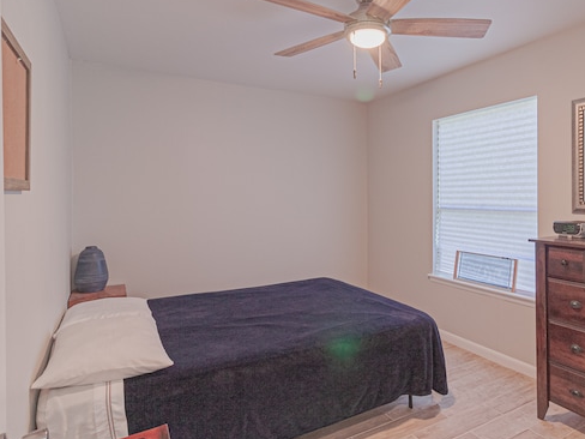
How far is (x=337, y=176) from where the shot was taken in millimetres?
4421

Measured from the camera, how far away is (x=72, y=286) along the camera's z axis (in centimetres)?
321

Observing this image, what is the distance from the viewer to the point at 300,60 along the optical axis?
316 centimetres

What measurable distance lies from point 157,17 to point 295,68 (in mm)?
1251

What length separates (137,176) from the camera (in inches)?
138

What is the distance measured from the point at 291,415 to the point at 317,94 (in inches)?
128

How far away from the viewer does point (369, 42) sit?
80.8 inches

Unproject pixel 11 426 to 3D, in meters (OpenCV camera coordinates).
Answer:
(-0.88, 0.65, 1.28)

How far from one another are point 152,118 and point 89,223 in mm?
1058

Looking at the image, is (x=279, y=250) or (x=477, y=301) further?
(x=279, y=250)

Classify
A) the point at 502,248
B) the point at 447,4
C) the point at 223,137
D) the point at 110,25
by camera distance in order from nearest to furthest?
the point at 447,4 → the point at 110,25 → the point at 502,248 → the point at 223,137

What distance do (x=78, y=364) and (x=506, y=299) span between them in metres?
2.91

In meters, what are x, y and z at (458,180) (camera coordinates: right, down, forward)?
(1.56, -0.37, 3.47)

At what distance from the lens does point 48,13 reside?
6.98ft

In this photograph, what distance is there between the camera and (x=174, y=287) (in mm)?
3650

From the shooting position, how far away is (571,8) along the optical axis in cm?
218

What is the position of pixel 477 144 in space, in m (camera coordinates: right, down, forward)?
(1.64, -0.66, 3.26)

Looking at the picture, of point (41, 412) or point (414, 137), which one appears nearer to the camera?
point (41, 412)

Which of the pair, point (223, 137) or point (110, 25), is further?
point (223, 137)

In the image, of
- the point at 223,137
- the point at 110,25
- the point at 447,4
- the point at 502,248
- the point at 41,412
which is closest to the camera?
the point at 41,412

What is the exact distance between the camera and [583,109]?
2.40 metres

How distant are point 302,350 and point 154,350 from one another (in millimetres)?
728

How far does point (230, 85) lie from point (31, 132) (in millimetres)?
2424
